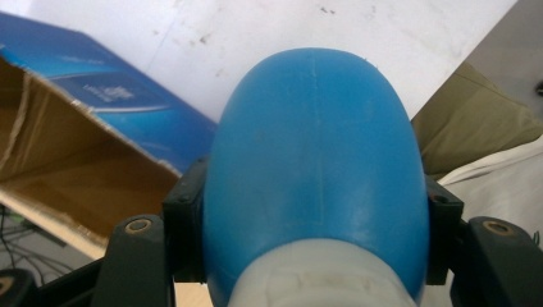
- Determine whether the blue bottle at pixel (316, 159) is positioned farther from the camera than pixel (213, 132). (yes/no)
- no
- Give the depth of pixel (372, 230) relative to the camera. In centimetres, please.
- 6.5 cm
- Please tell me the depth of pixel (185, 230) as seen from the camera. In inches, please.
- 3.0 in
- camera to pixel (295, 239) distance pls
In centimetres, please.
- 6.3 cm
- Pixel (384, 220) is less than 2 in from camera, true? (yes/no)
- no
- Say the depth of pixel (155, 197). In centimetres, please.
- 31.4 cm
